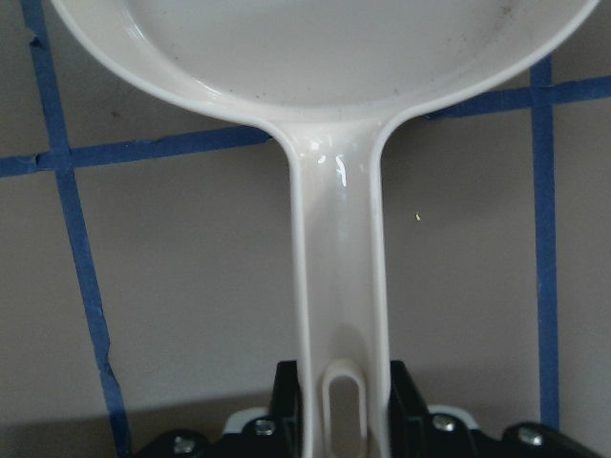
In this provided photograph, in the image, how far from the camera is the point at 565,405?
23.8 centimetres

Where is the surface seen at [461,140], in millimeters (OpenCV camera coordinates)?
(75, -43, 215)

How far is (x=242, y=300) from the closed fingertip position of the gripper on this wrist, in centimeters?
8.9

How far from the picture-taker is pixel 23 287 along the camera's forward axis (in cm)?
23.6

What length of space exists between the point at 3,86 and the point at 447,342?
0.260 metres

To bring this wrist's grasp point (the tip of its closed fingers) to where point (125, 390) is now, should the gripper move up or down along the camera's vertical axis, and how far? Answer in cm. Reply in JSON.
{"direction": "down", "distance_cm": 3.2}

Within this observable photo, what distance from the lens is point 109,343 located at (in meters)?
0.240

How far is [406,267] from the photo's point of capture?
0.227m

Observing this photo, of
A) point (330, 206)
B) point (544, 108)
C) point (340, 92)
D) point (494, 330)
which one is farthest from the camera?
point (494, 330)

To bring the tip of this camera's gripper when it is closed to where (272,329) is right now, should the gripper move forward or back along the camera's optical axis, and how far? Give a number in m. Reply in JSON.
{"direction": "forward", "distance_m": 0.075}

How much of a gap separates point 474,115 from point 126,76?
155 mm

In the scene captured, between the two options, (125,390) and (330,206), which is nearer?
(330,206)

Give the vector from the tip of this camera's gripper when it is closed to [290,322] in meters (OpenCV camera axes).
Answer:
(-0.021, -0.008, 0.074)

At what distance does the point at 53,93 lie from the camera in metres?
0.218

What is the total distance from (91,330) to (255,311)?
0.090 meters

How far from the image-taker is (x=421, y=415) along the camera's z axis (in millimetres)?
115

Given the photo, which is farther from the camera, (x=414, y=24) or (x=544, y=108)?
(x=544, y=108)

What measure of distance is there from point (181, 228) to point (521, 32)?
17.2 centimetres

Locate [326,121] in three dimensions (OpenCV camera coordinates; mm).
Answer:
(6, -35, 146)

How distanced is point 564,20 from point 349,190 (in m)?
0.088

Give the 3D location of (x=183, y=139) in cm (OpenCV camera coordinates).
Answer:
(-6.1, -4.4, 22.0)

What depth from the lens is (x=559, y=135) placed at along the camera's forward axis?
213 mm

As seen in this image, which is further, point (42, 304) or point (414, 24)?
point (42, 304)

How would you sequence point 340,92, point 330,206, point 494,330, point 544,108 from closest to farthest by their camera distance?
point 330,206
point 340,92
point 544,108
point 494,330

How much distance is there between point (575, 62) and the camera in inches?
8.15

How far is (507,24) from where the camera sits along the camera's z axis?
16.5 centimetres

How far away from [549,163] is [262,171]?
0.140 m
